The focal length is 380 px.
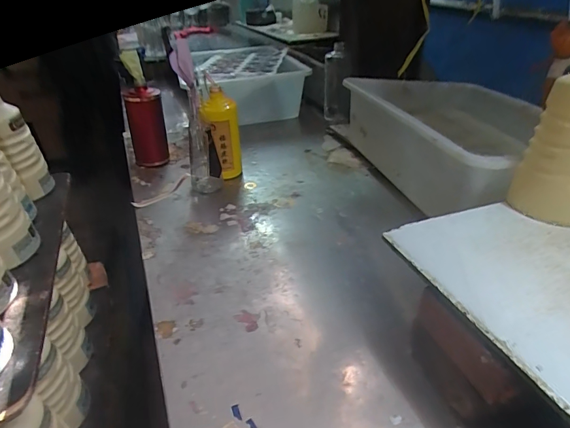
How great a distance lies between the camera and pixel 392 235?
19.02 inches

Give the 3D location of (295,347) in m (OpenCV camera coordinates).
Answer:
(0.013, 0.172, 0.489)

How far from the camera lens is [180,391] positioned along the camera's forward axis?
0.43 meters

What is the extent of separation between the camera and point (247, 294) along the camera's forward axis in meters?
0.57

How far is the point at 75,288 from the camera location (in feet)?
2.51

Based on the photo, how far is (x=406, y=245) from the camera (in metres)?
0.47

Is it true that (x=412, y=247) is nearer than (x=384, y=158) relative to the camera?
Yes

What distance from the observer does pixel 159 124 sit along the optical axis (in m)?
0.83

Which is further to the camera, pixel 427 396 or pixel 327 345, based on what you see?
pixel 327 345

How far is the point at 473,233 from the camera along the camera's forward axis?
0.48m

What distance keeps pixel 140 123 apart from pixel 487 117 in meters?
0.78

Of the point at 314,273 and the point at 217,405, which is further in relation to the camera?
the point at 314,273

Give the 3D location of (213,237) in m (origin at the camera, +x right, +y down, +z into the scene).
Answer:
(-0.130, 0.043, 0.684)

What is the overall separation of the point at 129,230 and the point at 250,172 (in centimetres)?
81.1

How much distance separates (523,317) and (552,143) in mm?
239

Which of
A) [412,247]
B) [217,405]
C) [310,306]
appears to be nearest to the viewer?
[217,405]

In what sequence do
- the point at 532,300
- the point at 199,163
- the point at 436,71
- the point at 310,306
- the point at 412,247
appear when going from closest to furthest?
the point at 532,300 → the point at 412,247 → the point at 310,306 → the point at 199,163 → the point at 436,71

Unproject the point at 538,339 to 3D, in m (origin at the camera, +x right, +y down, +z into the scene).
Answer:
(0.227, 0.112, 0.342)

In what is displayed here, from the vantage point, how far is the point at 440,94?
95.7 centimetres

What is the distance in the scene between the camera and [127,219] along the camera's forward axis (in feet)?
4.76

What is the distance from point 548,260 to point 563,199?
0.10 m

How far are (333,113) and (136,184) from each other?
23.44 inches

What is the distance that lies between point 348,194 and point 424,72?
62.1 centimetres
